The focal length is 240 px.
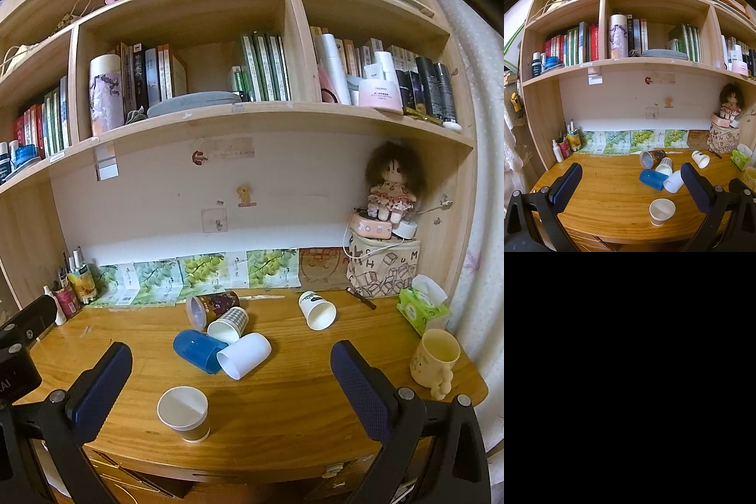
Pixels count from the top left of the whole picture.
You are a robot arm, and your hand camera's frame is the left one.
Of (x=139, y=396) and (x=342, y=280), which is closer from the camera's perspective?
(x=139, y=396)

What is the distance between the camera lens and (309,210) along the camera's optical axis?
66.5cm

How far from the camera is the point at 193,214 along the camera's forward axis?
0.658 meters

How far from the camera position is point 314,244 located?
2.307 ft

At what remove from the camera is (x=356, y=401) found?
80 mm

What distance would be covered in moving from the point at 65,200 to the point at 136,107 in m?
0.457

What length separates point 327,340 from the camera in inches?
19.03

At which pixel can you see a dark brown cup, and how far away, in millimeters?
[213,304], 531 millimeters

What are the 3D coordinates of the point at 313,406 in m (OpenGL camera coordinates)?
(0.110, -0.258, -0.333)

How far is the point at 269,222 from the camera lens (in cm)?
67.5

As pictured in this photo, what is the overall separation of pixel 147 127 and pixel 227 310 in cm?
42.3

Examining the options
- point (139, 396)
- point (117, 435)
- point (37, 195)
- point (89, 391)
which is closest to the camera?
point (89, 391)

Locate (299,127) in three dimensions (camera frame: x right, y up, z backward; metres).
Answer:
(0.113, 0.287, -0.486)

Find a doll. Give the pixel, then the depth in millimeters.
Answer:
[394,192], 536 millimeters

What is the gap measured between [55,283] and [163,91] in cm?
62.0

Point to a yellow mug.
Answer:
(435,359)

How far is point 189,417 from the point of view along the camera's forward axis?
0.256m

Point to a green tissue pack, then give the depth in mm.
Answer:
[421,306], 449 mm

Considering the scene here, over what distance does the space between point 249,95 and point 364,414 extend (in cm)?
52.7

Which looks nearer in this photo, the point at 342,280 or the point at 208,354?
the point at 208,354

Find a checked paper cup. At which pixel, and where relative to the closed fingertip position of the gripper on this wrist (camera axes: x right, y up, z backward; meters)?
(229, 324), offset (-0.035, -0.096, -0.334)

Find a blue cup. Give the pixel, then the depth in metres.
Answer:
[197,351], 0.409 metres

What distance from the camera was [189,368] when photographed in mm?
430
